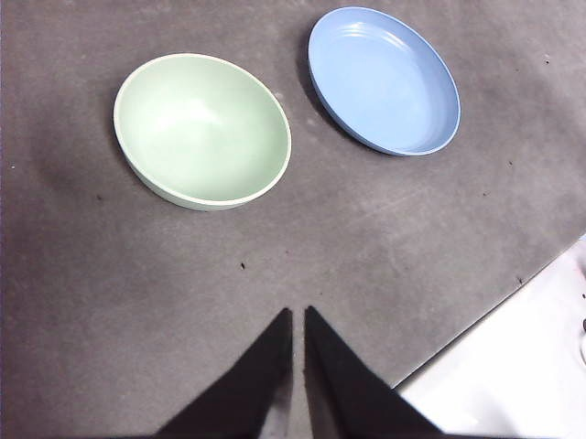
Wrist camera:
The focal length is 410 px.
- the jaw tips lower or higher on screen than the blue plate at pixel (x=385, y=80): lower
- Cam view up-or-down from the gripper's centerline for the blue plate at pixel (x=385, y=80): up
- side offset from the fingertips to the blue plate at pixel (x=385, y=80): 0.102 m right
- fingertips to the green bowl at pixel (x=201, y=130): 0.290 m
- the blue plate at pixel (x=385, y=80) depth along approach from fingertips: 0.426 m
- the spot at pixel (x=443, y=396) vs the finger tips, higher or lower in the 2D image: lower
